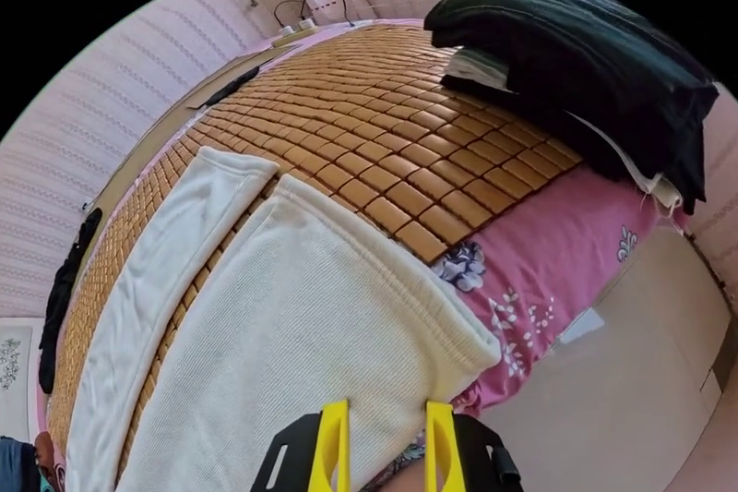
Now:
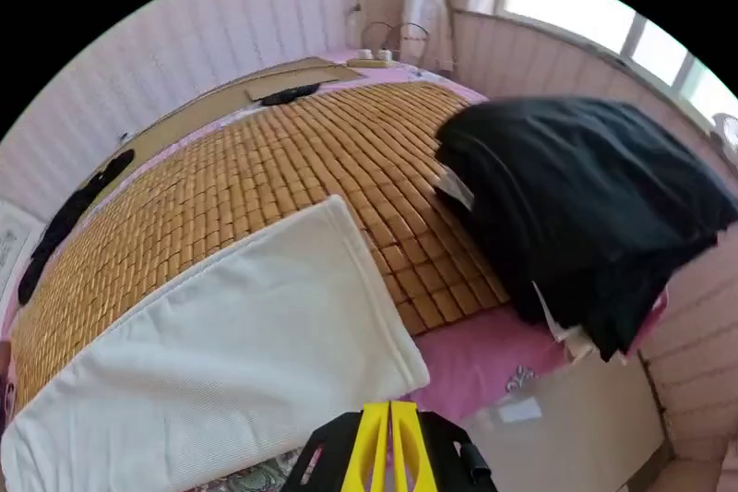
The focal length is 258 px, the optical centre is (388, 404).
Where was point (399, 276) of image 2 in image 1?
[453, 158]
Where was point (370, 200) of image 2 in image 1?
[377, 110]
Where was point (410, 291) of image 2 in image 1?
[475, 169]
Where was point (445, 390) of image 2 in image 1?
[568, 266]
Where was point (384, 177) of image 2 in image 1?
[378, 90]
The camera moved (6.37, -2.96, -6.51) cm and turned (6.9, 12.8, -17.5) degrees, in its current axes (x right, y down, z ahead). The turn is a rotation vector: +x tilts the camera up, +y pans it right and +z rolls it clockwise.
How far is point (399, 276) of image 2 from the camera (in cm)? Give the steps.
In image 1: (453, 158)
Lens distortion: too large to triangulate
Depth: about 25.8 cm
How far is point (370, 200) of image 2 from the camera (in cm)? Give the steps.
In image 1: (377, 110)
Lens distortion: too large to triangulate
Depth: about 27.5 cm
